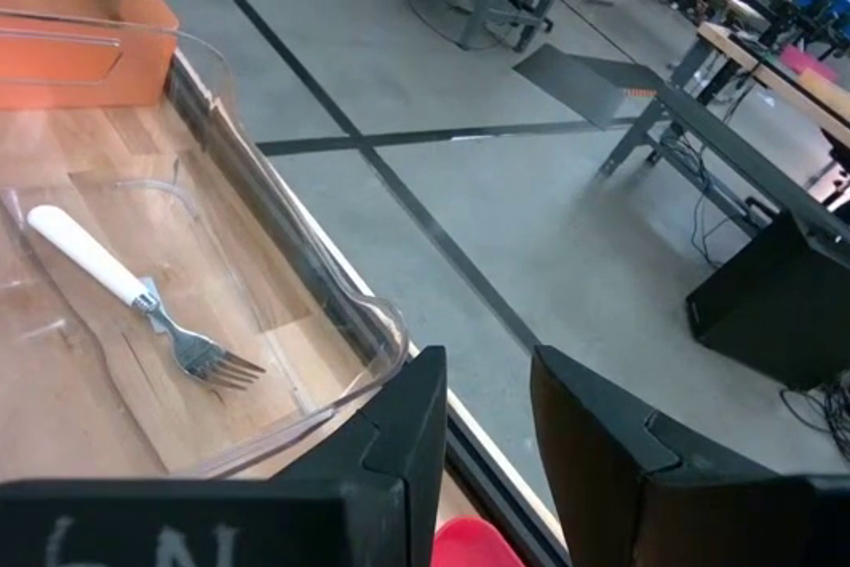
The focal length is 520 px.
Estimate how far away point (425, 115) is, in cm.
230.9
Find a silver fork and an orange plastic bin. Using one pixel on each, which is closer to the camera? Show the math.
Silver fork: pixel (206, 361), depth ≈ 29.1 cm
Orange plastic bin: pixel (43, 61), depth ≈ 32.7 cm
Compare the depths: 29.1 < 32.7
Closer: silver fork
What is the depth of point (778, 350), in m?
2.02
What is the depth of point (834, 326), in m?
1.90
